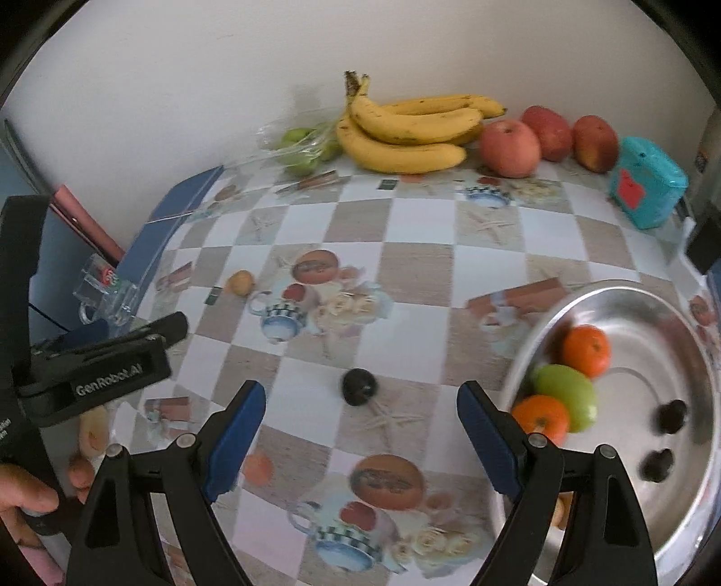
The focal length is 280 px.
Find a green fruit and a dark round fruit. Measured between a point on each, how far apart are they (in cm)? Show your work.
Green fruit: pixel (566, 395), depth ≈ 12.8 cm
Dark round fruit: pixel (359, 386), depth ≈ 18.5 cm
Gap across the image ≈ 12.6 cm
Depth gap = 18.5 − 12.8 = 5.7 cm
Total distance = √(gap across the image² + depth gap²) = √(12.6² + 5.7²) = 13.8 cm
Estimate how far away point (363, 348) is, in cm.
21.8
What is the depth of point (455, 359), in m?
0.192
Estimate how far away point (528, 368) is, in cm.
14.9
